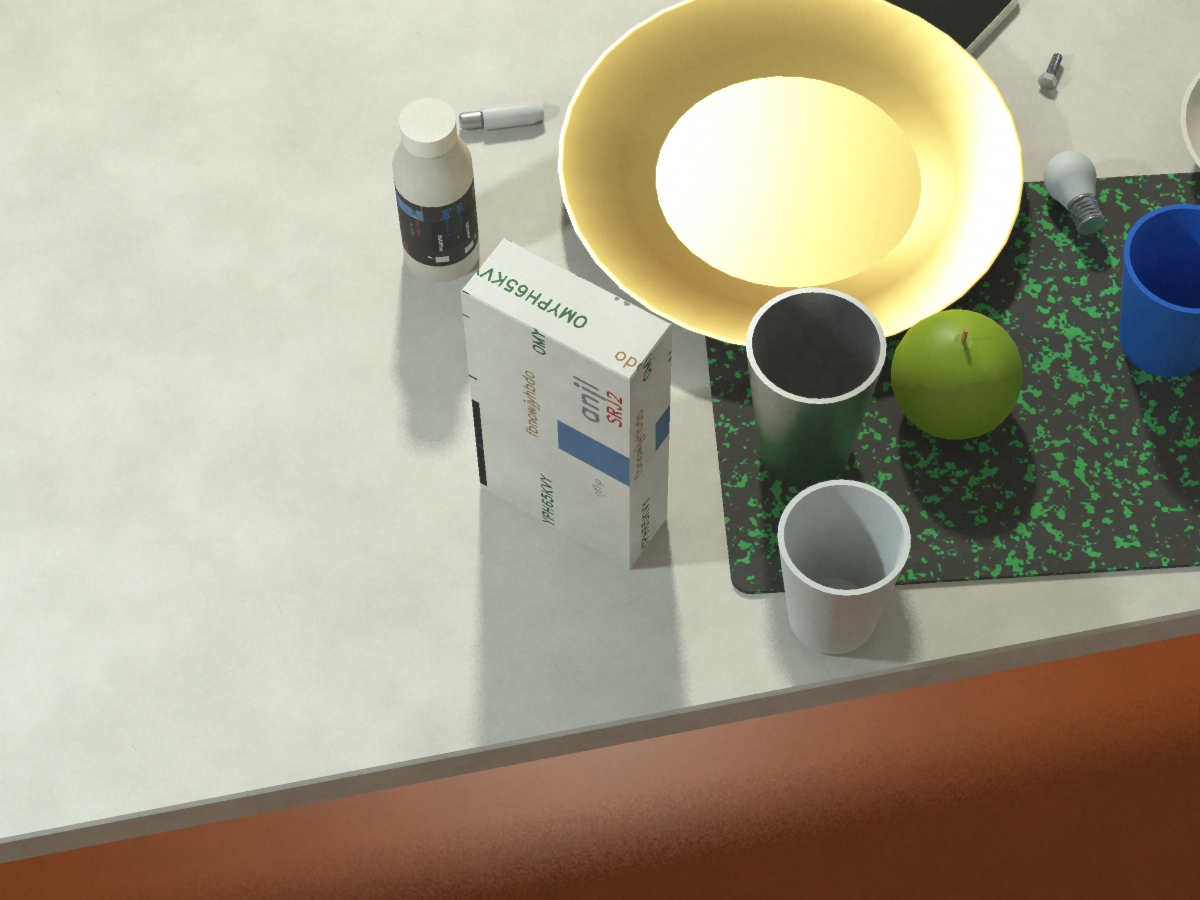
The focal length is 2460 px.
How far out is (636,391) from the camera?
3.774ft

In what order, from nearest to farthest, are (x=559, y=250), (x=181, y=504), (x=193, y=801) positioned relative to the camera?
(x=193, y=801), (x=181, y=504), (x=559, y=250)

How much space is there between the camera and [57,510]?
1.31 m

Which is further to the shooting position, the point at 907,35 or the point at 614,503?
the point at 907,35

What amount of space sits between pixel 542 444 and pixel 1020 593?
263 mm

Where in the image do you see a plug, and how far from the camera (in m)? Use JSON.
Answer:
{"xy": [503, 116], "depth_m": 1.433}

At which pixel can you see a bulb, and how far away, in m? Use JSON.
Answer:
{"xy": [1075, 189], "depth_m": 1.382}

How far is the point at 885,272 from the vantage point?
137.5 cm

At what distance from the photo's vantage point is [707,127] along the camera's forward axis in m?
1.43

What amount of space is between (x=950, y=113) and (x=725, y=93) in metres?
0.13

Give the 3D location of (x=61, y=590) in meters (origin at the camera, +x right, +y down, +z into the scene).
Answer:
(-0.282, 0.074, 1.285)

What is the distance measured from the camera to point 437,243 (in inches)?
53.34

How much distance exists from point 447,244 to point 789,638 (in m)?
0.29

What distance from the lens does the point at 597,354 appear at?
114.1 centimetres

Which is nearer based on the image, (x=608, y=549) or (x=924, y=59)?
(x=608, y=549)

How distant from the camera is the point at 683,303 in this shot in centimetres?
135.2

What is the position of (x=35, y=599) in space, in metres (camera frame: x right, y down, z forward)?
(-0.295, 0.078, 1.283)

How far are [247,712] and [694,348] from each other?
0.32 meters

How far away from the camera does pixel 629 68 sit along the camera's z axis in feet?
4.72
